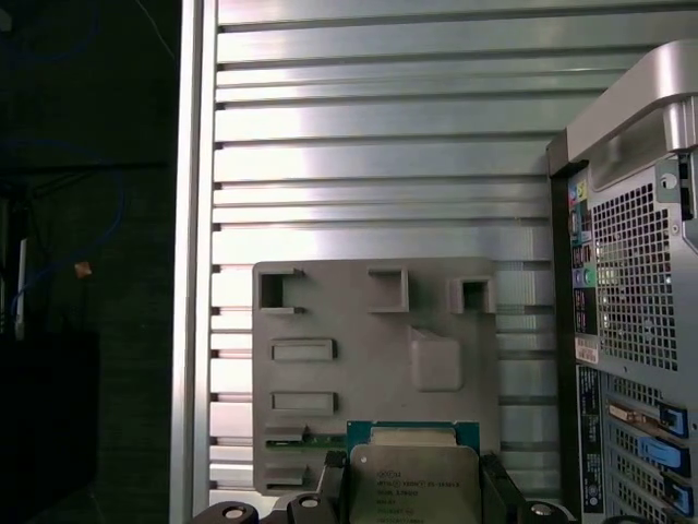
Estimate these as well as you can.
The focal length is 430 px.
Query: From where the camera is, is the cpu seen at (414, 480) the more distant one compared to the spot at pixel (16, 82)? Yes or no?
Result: No
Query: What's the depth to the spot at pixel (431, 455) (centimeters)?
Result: Approx. 12.1 centimeters
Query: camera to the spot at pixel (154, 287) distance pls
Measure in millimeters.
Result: Approx. 1255 millimeters
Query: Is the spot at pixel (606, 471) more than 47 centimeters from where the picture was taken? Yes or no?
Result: No
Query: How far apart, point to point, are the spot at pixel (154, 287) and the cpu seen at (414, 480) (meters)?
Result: Approx. 1.278 meters
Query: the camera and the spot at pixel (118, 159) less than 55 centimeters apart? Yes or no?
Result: No
